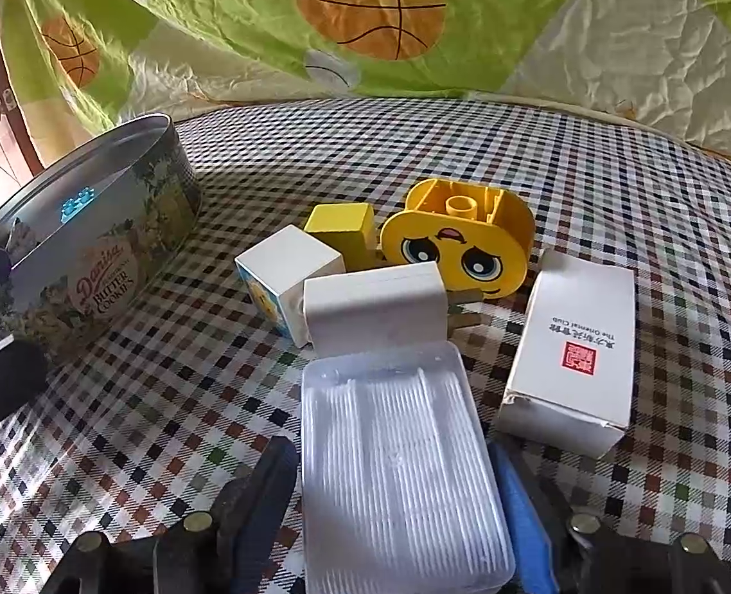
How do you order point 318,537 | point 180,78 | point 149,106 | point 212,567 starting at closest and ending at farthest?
point 212,567 < point 318,537 < point 180,78 < point 149,106

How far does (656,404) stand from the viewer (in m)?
0.118

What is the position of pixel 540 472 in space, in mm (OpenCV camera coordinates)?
(57, 56, 110)

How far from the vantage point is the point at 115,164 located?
1.114ft

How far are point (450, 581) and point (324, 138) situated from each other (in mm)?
342

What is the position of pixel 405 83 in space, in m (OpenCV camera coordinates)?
(0.039, -0.235, 0.386)

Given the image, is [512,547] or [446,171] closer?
[512,547]

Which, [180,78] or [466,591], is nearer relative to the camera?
[466,591]

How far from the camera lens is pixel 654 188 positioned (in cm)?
22.9

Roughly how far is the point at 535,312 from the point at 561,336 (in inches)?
0.52

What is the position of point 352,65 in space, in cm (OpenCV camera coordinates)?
(-1.8, -25.9, 38.8)

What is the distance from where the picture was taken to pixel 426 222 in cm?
15.2

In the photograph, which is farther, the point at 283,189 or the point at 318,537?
the point at 283,189

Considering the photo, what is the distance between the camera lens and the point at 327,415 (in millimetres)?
118

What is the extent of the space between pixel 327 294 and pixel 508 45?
13.13 inches

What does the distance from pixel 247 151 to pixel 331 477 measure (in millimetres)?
327

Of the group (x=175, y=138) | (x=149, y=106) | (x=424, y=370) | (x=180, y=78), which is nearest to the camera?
(x=424, y=370)

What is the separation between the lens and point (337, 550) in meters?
0.085

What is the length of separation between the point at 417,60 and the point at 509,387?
368 mm

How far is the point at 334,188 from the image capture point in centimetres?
26.1

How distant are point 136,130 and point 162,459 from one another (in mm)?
324

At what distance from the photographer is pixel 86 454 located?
0.442 ft

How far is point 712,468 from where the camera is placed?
0.305ft
